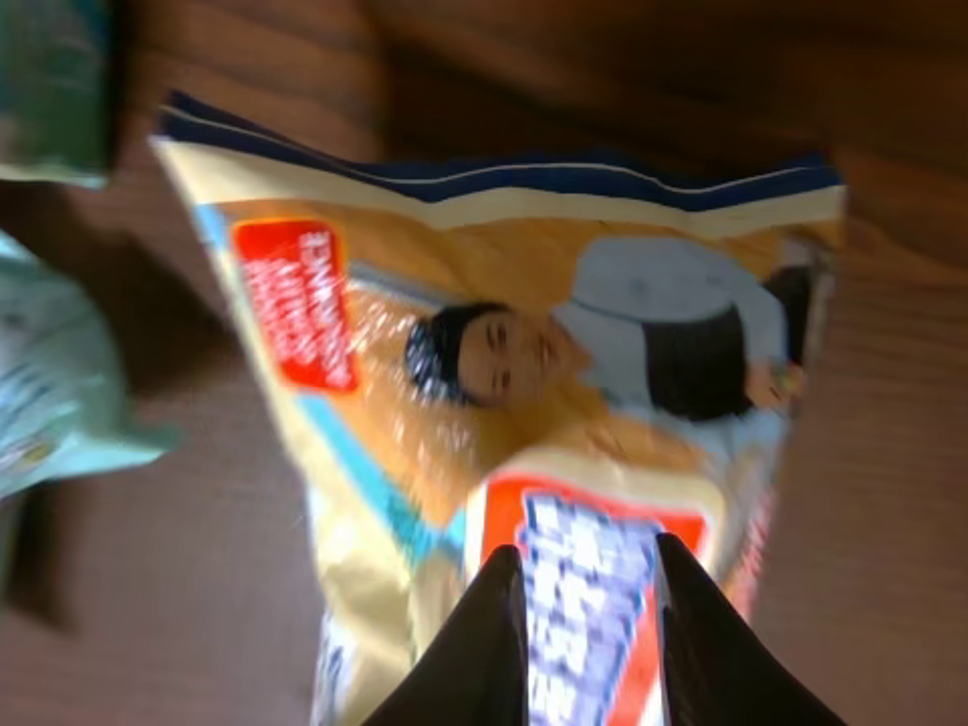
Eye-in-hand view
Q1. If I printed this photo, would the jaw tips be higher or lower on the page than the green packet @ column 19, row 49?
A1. Lower.

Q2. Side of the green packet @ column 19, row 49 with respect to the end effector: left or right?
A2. Left.

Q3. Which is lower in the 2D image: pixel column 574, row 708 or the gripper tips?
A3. Pixel column 574, row 708.

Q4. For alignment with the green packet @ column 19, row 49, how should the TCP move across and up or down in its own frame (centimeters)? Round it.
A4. Left by 10 centimeters and up by 7 centimeters.

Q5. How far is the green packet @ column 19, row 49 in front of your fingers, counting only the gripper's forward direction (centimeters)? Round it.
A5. 6 centimeters.

